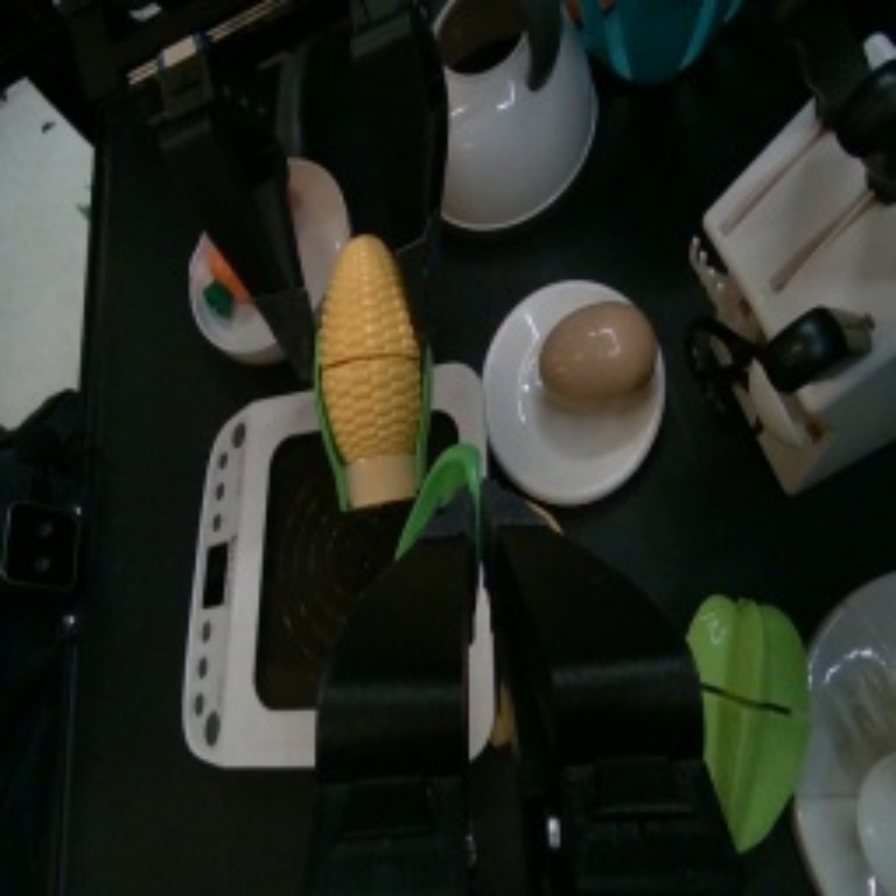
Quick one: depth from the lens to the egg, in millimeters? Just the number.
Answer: 276
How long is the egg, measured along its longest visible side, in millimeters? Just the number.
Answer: 57
